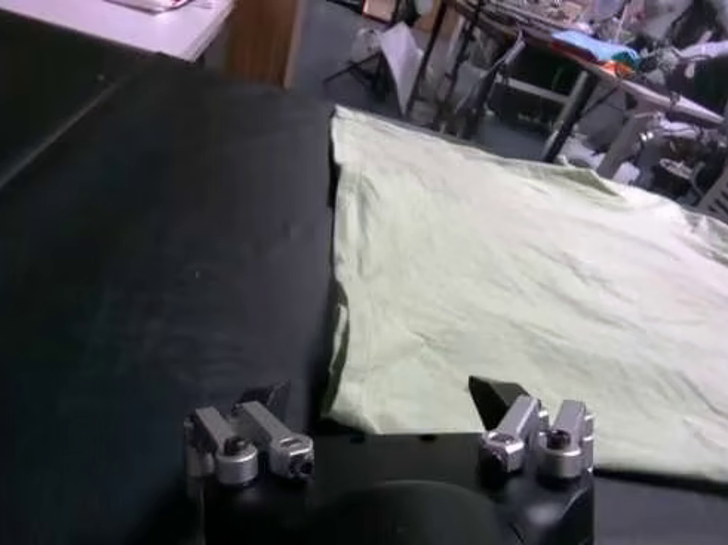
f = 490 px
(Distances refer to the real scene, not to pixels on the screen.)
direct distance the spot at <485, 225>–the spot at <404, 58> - 300.6 cm
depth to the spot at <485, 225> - 46.1 cm
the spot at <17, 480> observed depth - 17.8 cm
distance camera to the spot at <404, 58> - 314.8 cm
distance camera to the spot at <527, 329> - 34.1 cm
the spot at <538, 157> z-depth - 334.7 cm
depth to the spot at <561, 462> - 15.5 cm
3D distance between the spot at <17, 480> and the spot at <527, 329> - 29.5 cm
